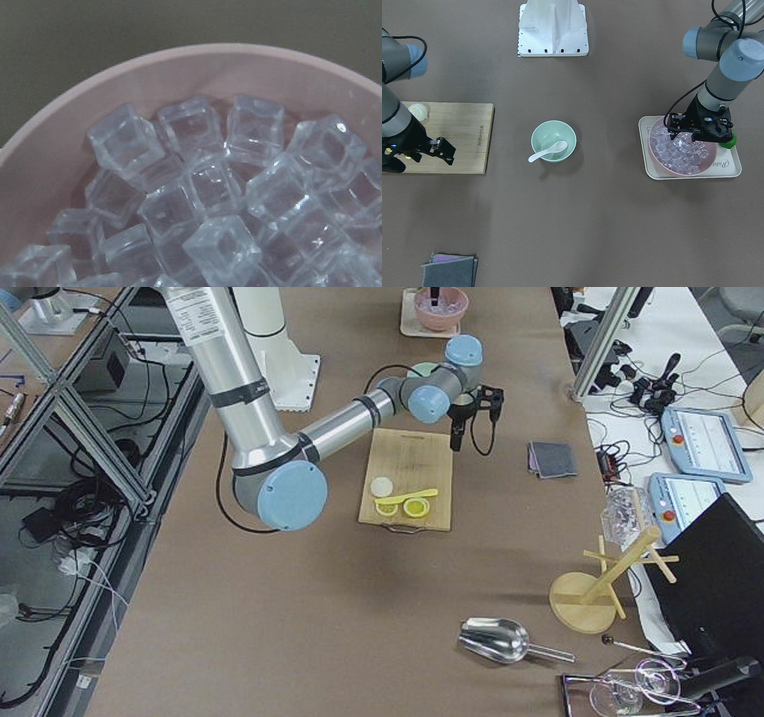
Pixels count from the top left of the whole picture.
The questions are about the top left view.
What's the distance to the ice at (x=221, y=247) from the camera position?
I'd estimate 17.7 centimeters.
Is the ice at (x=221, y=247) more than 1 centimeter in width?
yes
